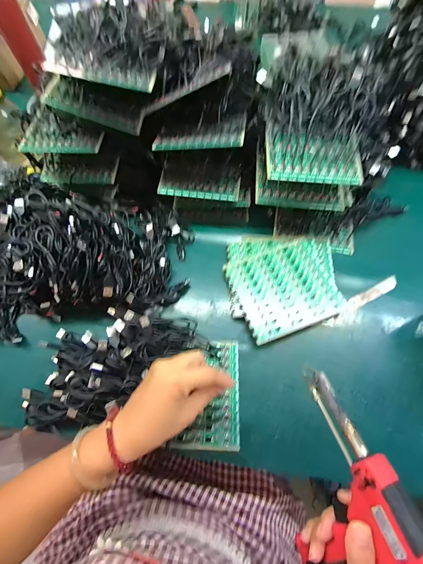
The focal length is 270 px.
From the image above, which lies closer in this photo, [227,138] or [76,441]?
[76,441]

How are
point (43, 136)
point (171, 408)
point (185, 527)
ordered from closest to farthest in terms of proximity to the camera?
point (171, 408)
point (185, 527)
point (43, 136)

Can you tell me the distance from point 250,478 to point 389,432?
21.2cm

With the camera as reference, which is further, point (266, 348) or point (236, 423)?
point (266, 348)

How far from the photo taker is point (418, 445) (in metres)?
0.354

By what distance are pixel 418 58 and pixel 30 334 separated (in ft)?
2.606

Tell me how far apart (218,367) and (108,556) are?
0.224m

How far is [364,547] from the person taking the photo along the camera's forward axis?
23.1 cm

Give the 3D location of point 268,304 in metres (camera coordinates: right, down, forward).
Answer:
(0.091, 0.035, 0.429)

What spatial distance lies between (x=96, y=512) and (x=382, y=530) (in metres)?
0.379

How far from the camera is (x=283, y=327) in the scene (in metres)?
0.412

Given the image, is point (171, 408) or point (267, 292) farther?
point (267, 292)

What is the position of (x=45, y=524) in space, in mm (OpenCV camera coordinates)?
(-178, 260, 291)

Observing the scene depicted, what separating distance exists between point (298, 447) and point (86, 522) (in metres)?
0.327

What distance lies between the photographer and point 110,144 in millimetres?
501

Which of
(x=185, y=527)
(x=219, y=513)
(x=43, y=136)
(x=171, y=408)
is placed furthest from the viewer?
(x=43, y=136)

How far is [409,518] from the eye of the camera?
221 millimetres

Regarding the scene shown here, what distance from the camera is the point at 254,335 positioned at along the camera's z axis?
40.8cm

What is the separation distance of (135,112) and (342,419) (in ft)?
1.712

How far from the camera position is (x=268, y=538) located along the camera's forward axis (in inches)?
15.24

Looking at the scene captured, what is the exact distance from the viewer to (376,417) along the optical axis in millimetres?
376

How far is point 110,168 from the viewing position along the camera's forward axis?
50.2cm

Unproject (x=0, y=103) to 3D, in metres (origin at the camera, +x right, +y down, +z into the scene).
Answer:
(-0.400, -0.338, 0.515)
